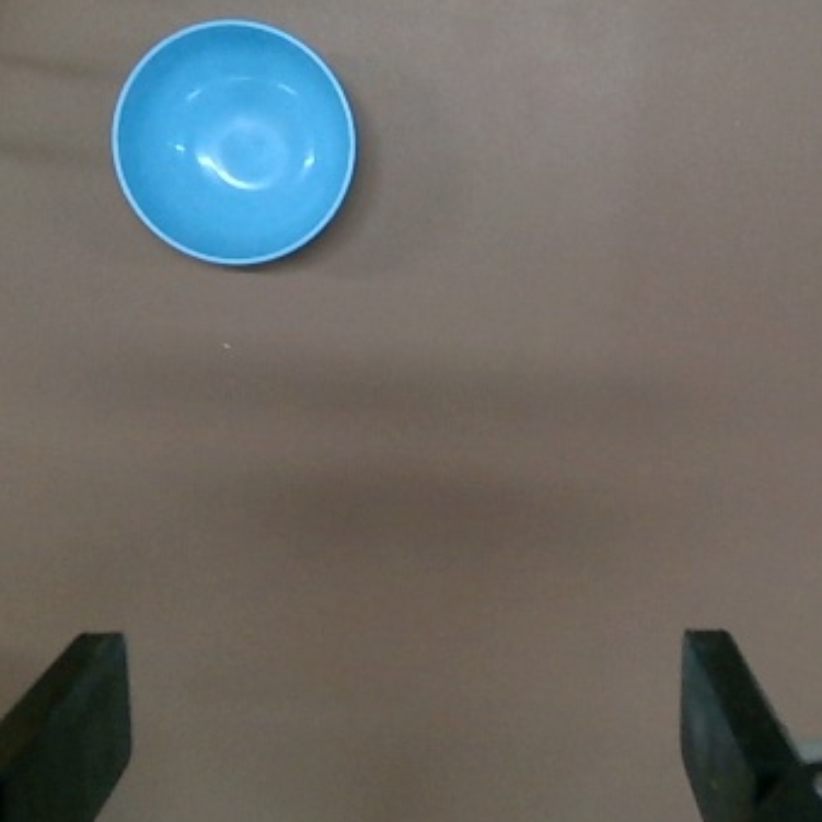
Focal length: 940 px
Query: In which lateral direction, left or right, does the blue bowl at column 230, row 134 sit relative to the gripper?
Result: To center on the blue bowl at column 230, row 134, the arm must translate left.
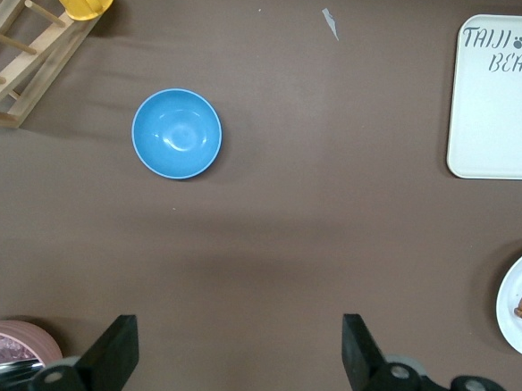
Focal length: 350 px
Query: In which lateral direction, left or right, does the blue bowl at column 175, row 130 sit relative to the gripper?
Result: To center on the blue bowl at column 175, row 130, the arm must translate left.
